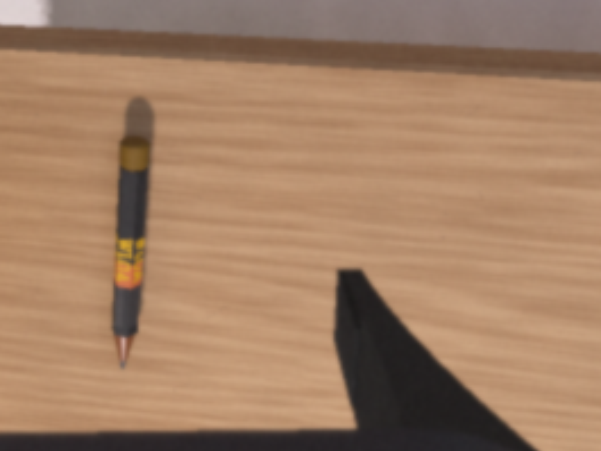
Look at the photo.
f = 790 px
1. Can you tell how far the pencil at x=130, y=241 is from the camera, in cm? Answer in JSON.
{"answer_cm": 26.2}
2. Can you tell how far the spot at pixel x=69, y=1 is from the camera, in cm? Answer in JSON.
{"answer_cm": 91.9}
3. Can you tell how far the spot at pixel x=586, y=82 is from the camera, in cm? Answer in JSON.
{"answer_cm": 23.5}
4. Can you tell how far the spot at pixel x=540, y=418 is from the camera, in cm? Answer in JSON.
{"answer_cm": 28.6}
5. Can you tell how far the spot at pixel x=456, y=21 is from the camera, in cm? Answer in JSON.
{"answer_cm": 89.1}
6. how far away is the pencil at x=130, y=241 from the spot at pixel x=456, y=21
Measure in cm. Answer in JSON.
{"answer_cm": 70.7}
